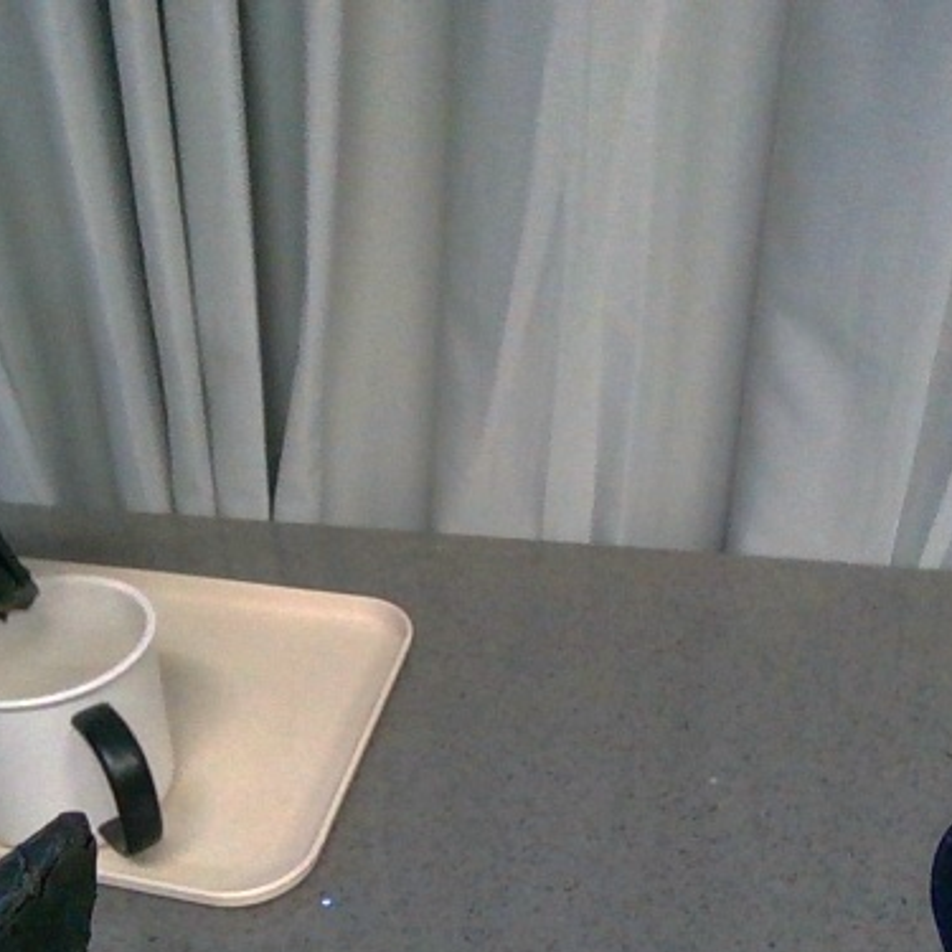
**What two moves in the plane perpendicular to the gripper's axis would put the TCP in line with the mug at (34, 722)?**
To line the gripper up with the mug at (34, 722) in its own frame, it should move 162mm to the left and 159mm down.

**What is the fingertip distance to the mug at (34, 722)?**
The mug at (34, 722) lies roughly 331mm from the fingertips.

